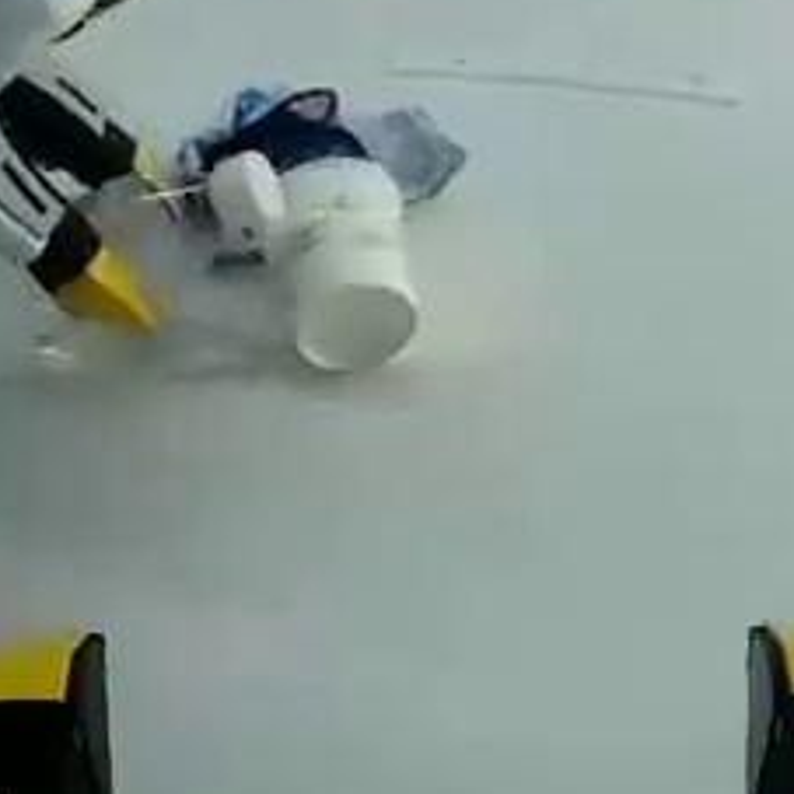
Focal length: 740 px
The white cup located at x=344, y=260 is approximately 2.1 in in width.
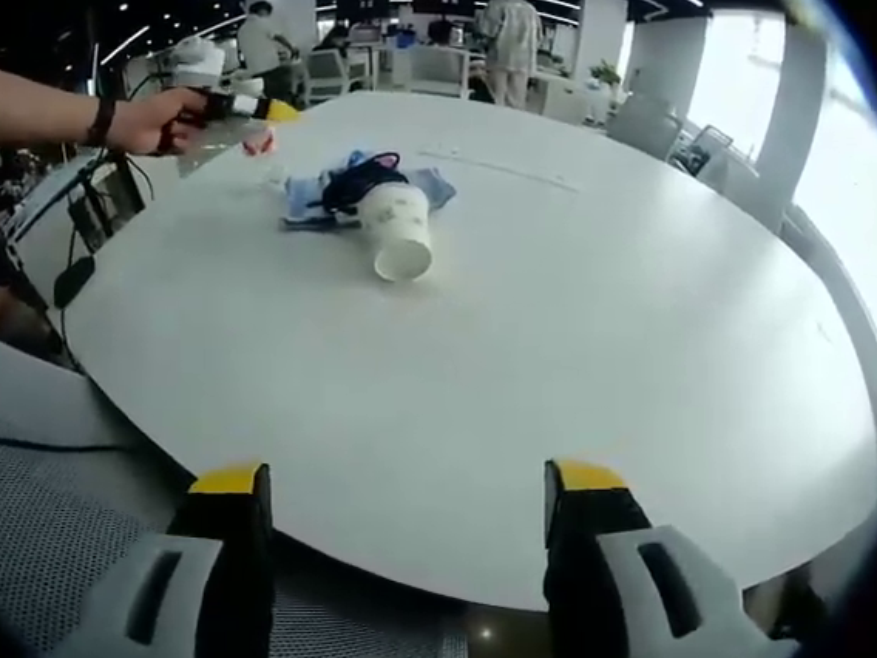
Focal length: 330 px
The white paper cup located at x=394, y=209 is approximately 2.1 in in width.
